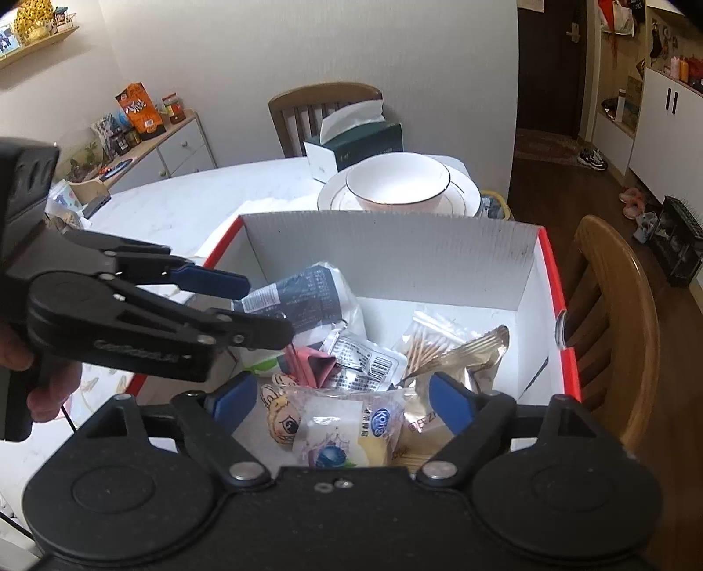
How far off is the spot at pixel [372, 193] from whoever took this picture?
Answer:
367mm.
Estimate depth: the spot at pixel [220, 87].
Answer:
1048mm.
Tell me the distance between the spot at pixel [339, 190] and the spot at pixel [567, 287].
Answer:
394mm.
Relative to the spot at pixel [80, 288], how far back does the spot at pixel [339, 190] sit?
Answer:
313mm.
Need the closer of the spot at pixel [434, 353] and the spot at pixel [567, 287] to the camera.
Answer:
The spot at pixel [434, 353].
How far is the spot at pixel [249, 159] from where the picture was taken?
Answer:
1309mm.
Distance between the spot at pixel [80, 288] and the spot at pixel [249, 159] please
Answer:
1384mm.
